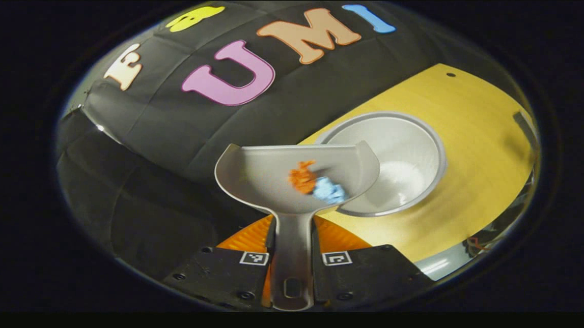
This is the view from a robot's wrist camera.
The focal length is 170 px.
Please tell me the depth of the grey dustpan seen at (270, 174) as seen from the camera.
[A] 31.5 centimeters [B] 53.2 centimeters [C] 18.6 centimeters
[C] 18.6 centimeters
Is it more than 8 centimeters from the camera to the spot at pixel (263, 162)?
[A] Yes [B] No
[A] Yes
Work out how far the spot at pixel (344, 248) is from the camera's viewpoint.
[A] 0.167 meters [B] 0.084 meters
[B] 0.084 meters
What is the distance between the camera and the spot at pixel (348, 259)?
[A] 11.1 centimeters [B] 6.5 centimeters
[B] 6.5 centimeters
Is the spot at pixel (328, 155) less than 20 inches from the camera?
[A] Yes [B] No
[A] Yes
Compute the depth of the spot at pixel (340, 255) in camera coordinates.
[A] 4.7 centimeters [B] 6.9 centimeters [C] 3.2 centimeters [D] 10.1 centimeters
[B] 6.9 centimeters
